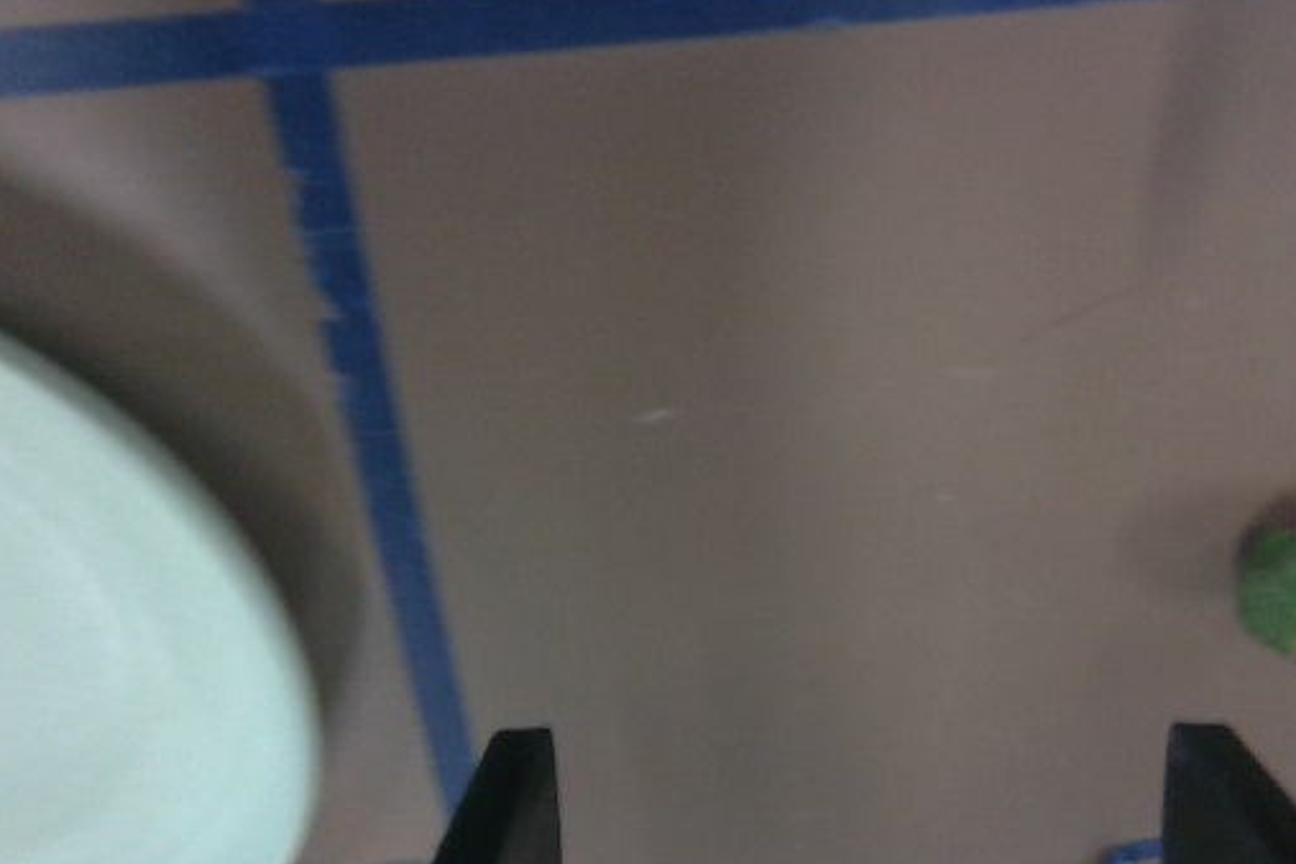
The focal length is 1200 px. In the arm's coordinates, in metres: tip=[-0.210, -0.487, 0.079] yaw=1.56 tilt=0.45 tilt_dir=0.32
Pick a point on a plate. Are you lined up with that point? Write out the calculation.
Plate: pixel (126, 717)
Spot straight below the gripper: (771, 429)
Error right in the picture ≈ -0.130 m
Error up in the picture ≈ -0.047 m
Picture right, in the arm's axes = (cos(yaw), sin(yaw)) = (cos(1.56), sin(1.56)) = (0.011, 1.000)
Picture up, in the arm's axes = (-sin(yaw), cos(yaw)) = (-1.000, 0.011)
Move = error right * picture right + error up * picture up = -0.130 * (0.011, 1.000) + (-0.047) * (-1.000, 0.011) = (0.046, -0.131) m
Target = tip + move = (-0.210, -0.487) + (0.046, -0.131) = (-0.164, -0.618) m
Length of the move = sqrt(0.046^2 + (-0.131)^2) = 0.139 m
Lined up (within 0.02 m)? 0.139 >= 0.02, so no
